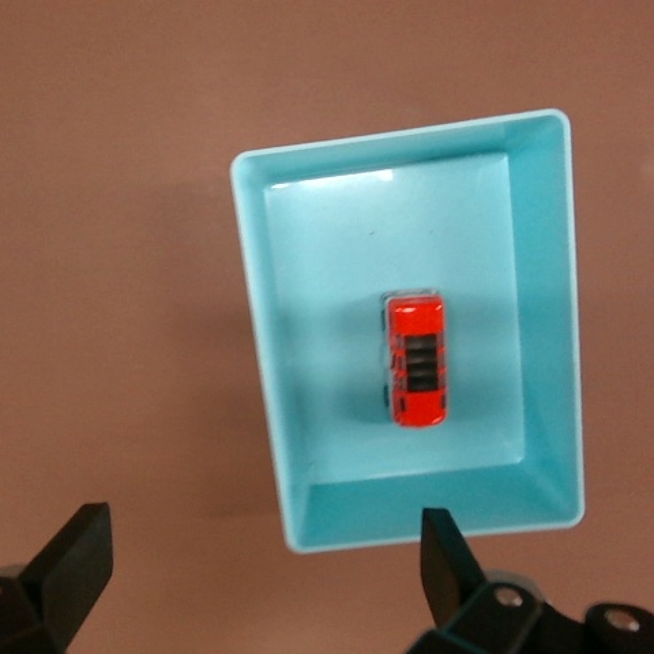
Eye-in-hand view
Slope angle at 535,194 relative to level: 86 deg
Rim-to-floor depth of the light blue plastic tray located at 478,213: 9.9 cm
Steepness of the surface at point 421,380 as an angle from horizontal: 2 deg
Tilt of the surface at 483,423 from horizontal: 1 deg
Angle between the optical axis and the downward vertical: 9 deg
